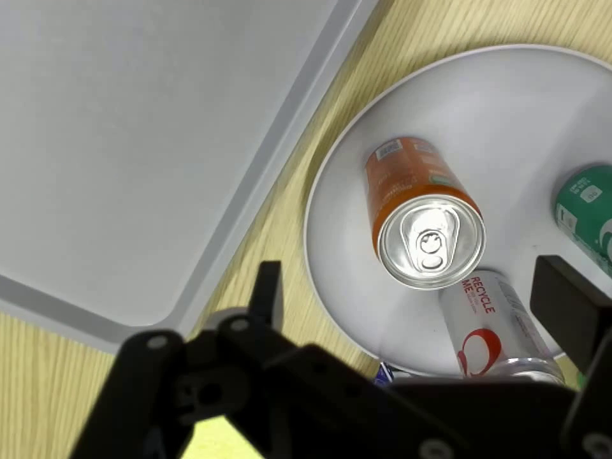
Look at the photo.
Q: Pixel (470, 347) from pixel (83, 227), distance? Report lengths in centimeters.
A: 28.6
Q: What's the camera depth reading for pixel (530, 351)? Report lengths in centimeters.
A: 27.7
Q: From where this photo was taken, how far away is pixel (83, 162)? Report lengths in centimeters.
A: 32.5
Q: What is the depth value of pixel (604, 49)? Report lengths in centimeters.
A: 28.6
Q: what is distance between pixel (69, 424) and pixel (425, 104)
Report lengths in centimeters.
A: 42.6
Q: How far is pixel (470, 347) from me, looking through this camera? Report lengths in centimeters.
A: 29.8
Q: Distance of pixel (425, 104) from the lens? Report lengths in centimeters.
A: 29.9
